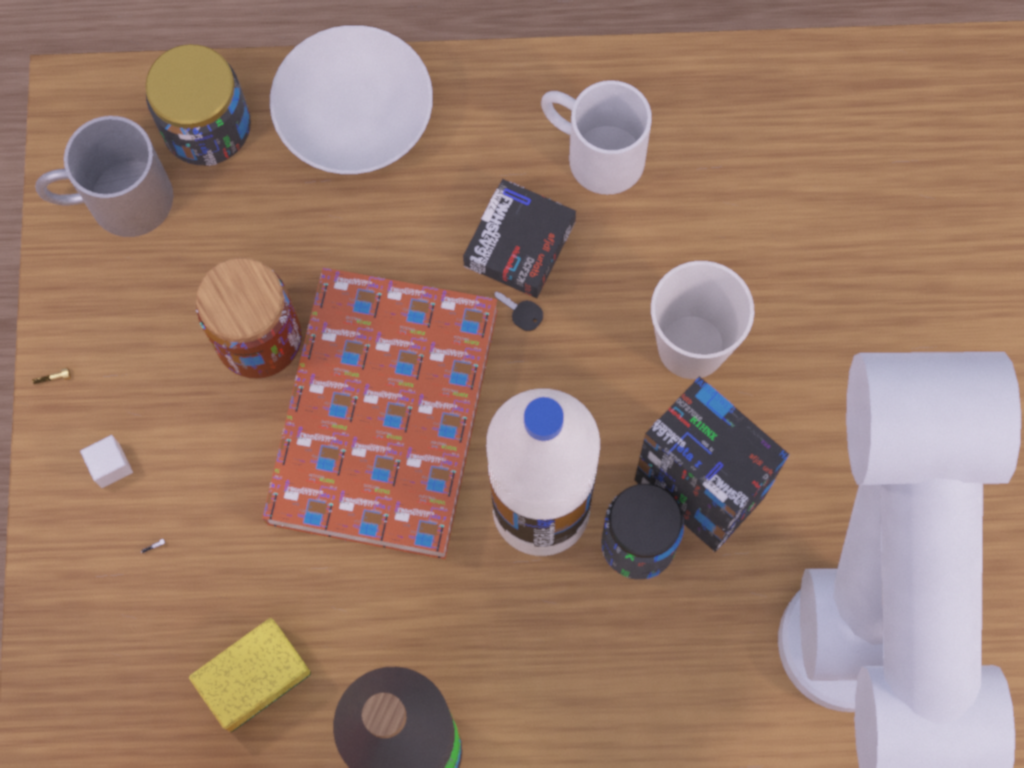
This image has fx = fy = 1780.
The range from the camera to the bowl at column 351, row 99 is 1.7 metres.
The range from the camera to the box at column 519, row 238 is 1.6 metres.
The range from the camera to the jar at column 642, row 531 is 1.5 metres.
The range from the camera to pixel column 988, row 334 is 1.6 metres.
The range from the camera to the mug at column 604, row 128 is 1.7 metres.
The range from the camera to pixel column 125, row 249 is 1.7 metres.
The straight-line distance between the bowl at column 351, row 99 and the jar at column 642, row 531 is 0.5 metres.
